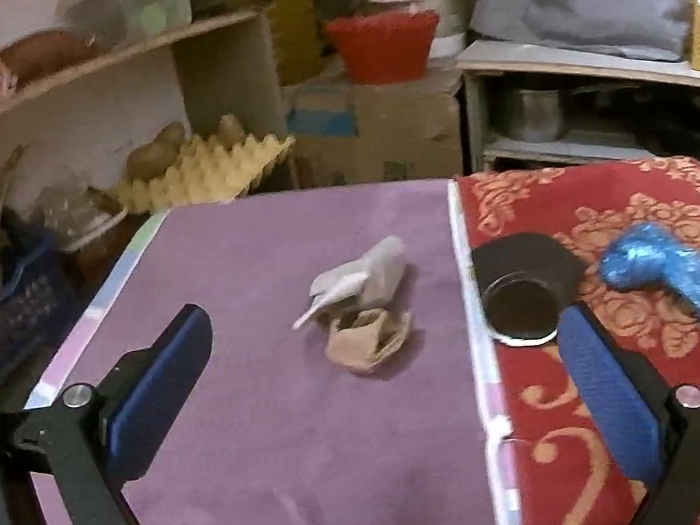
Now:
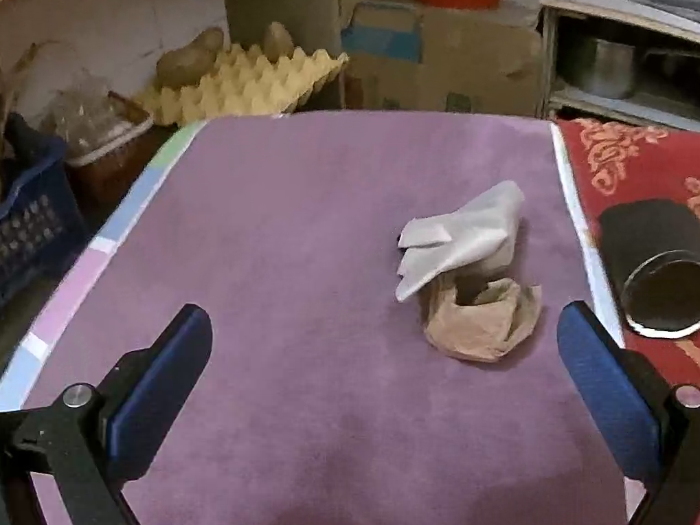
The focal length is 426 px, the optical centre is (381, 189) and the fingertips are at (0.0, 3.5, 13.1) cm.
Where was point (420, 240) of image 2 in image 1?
[321, 288]
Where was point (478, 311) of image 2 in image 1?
[352, 333]
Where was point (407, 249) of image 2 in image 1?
[315, 295]
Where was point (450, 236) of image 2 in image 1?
[334, 282]
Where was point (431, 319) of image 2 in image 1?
[328, 343]
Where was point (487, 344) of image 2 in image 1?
[361, 357]
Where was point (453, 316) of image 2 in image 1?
[336, 338]
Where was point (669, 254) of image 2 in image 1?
[506, 277]
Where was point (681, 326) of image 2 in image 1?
[544, 334]
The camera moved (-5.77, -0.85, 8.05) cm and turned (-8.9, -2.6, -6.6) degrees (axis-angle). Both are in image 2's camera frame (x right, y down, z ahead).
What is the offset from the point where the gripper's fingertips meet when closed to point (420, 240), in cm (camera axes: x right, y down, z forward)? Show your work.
In image 1: (321, 288)
Lens distortion: small
Corrected for the turn = (321, 288) rotated by (8.9, 2.6, 6.6) degrees = (335, 214)
Shift in x = 335 - 420 = -85 px
Pixels from centre = 335 - 381 = -46 px
Depth = (focal length × move right - pixels from centre × move ahead) / shift = (426 × (-5.77) - (-46) × 8.05) / (-85) = (-2458.02 - (-370.3)) / (-85) = -2087.72 / (-85) = 24.6 cm
Right of the camera = (x - centre x) × depth / focal length = (420 - 381) × 24.6 / 426 = 2.3 cm
Down from the camera = (y - centre y) × depth / focal length = (240 - 189) × 24.6 / 426 = 2.9 cm
From the fingertips = (right, down, depth) - fingertips = (2.3, 2.9, 24.6) - (0.0, 3.5, 13.1) = (2.3, -0.6, 11.5) cm
Would closing now pinch that exact spot? no
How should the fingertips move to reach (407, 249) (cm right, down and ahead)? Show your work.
In image 1: (315, 295)
Lens distortion: small
Corrected for the turn = (315, 295) rotated by (8.9, 2.6, 6.6) degrees = (328, 220)
Shift in x = 328 - 407 = -79 px
Pixels from centre = 328 - 381 = -53 px
Depth = (focal length × move right - pixels from centre × move ahead) / shift = (426 × (-5.77) - (-53) × 8.05) / (-79) = (-2458.02 - (-426.65)) / (-79) = -2031.37 / (-79) = 25.7 cm
Right of the camera = (x - centre x) × depth / focal length = (407 - 381) × 25.7 / 426 = 1.6 cm
Down from the camera = (y - centre y) × depth / focal length = (249 - 189) × 25.7 / 426 = 3.6 cm
From the fingertips = (right, down, depth) - fingertips = (1.6, 3.6, 25.7) - (0.0, 3.5, 13.1) = (1.6, 0.1, 12.6) cm
Would closing now pinch that exact spot? no
